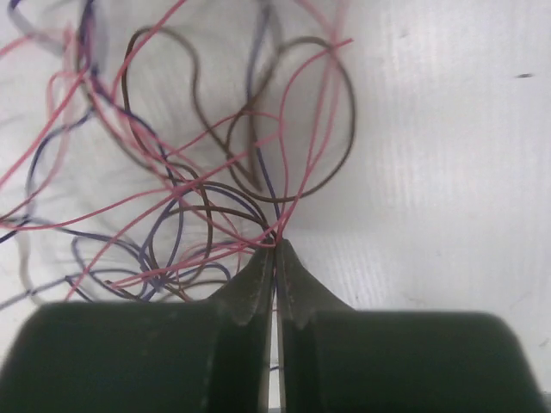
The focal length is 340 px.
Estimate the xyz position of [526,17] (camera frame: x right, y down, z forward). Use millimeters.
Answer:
(93, -71, 124)

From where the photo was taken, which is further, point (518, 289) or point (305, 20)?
point (518, 289)

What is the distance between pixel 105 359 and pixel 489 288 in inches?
7.50

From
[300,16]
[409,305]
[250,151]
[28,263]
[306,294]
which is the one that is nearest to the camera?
[306,294]

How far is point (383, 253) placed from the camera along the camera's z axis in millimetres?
170

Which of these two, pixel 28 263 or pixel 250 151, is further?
pixel 28 263

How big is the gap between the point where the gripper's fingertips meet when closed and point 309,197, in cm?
3.1

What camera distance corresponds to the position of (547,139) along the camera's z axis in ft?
0.455

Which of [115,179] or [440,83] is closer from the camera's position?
[440,83]

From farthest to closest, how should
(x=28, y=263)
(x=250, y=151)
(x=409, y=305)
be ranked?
(x=28, y=263)
(x=409, y=305)
(x=250, y=151)

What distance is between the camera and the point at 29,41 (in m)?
0.149

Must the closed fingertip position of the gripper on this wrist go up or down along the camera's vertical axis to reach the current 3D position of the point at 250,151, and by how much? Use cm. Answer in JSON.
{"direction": "up", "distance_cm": 4.3}

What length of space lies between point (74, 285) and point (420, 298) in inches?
7.94

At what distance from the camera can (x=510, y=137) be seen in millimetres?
140

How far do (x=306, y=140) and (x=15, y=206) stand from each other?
0.169 metres

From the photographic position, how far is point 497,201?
151 mm

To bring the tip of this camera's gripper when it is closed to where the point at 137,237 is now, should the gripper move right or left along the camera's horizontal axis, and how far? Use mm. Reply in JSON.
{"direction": "left", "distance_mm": 74}

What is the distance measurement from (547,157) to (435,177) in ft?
0.150

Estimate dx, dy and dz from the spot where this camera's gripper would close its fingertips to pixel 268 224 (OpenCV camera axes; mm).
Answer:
(-3, -9, 18)

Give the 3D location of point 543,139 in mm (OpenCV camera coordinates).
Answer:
(113, -28, 139)

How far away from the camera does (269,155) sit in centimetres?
15.5

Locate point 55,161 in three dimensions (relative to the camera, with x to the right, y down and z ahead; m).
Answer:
(-0.115, -0.024, 0.171)

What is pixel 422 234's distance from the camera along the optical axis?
0.162 metres

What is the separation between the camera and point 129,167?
0.542 feet

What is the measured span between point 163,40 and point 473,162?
0.145 meters

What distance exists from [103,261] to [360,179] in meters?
0.149

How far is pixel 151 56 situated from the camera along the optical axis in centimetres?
14.5
